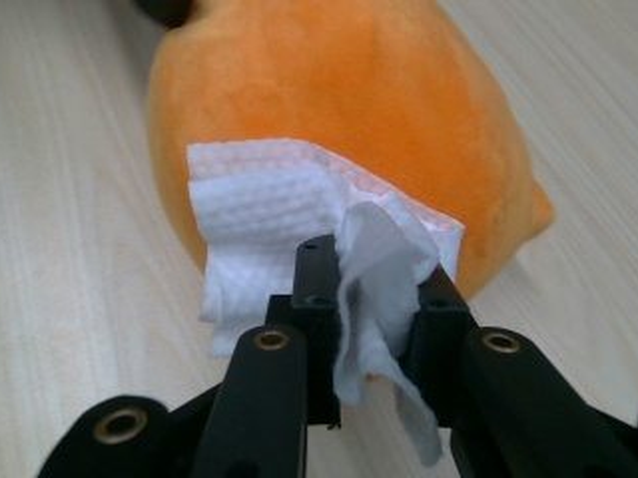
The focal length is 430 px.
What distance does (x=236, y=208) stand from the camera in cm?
8.8

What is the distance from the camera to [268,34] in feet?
0.424

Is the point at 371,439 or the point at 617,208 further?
the point at 617,208

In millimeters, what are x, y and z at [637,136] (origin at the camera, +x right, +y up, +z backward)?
(191, 62, -259)

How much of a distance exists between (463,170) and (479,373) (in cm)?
6.0

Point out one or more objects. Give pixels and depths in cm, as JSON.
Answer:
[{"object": "folded white wet wipe", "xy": [294, 212], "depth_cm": 8.9}]

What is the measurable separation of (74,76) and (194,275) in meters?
0.129

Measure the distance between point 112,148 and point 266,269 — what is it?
0.146 meters

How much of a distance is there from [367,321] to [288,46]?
0.089 metres

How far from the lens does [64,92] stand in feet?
0.703

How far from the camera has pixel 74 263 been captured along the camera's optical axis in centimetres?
17.5

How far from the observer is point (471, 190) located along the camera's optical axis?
0.103 m

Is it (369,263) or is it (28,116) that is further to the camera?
(28,116)

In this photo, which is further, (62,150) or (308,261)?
(62,150)

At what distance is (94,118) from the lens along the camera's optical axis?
21.0cm

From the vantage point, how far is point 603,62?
0.944 feet

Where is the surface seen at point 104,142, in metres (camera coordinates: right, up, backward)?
(-0.102, 0.046, -0.204)

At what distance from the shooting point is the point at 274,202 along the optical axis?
0.088 m
